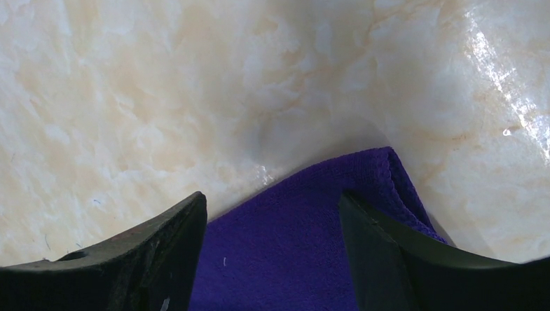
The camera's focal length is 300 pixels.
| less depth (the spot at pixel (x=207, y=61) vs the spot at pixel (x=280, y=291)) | the spot at pixel (x=207, y=61) |
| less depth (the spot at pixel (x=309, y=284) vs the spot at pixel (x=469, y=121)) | the spot at pixel (x=469, y=121) |
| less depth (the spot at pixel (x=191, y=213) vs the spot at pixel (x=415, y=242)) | the spot at pixel (x=415, y=242) |
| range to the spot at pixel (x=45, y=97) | 216 mm |
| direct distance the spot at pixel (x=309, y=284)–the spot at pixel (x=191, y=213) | 95 mm |
